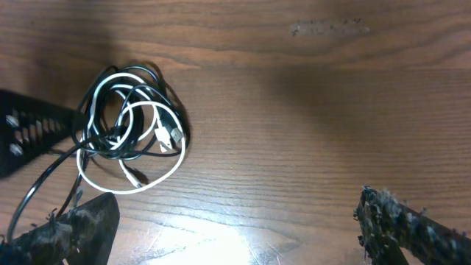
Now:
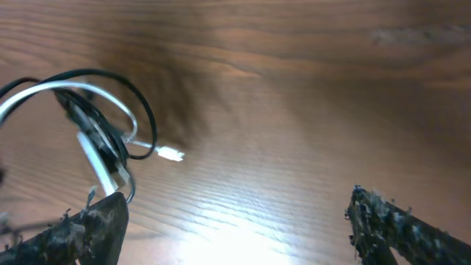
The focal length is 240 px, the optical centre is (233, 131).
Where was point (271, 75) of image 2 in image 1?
[210, 66]
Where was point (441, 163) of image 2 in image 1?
[350, 129]
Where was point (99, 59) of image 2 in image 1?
[35, 58]
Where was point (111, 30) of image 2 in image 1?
[46, 28]
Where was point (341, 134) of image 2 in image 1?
[273, 113]
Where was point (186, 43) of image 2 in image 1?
[127, 39]
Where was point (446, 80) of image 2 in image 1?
[348, 63]
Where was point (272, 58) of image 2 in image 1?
[209, 51]
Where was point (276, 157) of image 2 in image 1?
[219, 139]
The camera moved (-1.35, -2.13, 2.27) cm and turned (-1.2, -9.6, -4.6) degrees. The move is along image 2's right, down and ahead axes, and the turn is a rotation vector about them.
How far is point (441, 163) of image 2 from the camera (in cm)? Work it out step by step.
In image 1: (350, 129)
Lens distortion: small
Without the rotation = (350, 129) rotated by (1.2, 9.6, 4.6) degrees = (405, 136)
Disparity in x = 405 - 441 = -36 px
Pixels from centre = 405 - 233 = 172 px
Depth = (focal length * move right - pixels from centre * move ahead) / disparity = (240 * (-1.35) - 172 * 2.27) / (-36) = (-324 - 390.44) / (-36) = -714.44 / (-36) = 19.8 cm
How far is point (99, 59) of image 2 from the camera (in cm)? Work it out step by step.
In image 1: (35, 58)
Lens distortion: small
Without the rotation = (35, 58) rotated by (1.2, 9.6, 4.6) degrees = (100, 48)
Disparity in y = 48 - 59 = -11 px
Pixels from centre = 48 - 131 = -83 px
Depth = (focal length * move down - pixels from centre * move ahead) / disparity = (240 * (-2.13) - (-83) * 2.27) / (-11) = (-511.2 - (-188.41)) / (-11) = -322.79 / (-11) = 29.3 cm
